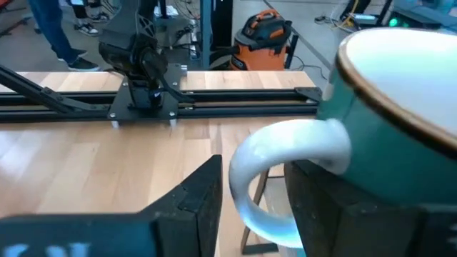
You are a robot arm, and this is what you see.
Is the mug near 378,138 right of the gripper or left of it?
Right, judging by the image.
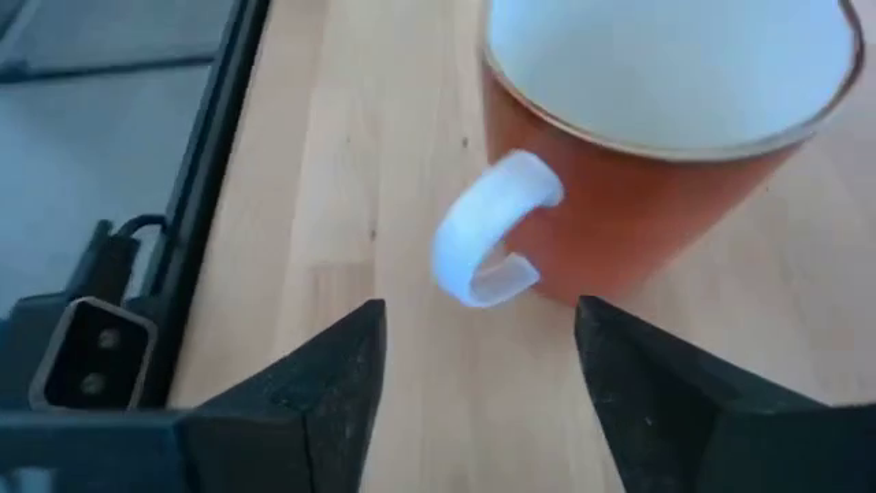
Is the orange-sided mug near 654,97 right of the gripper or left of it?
Right, judging by the image.
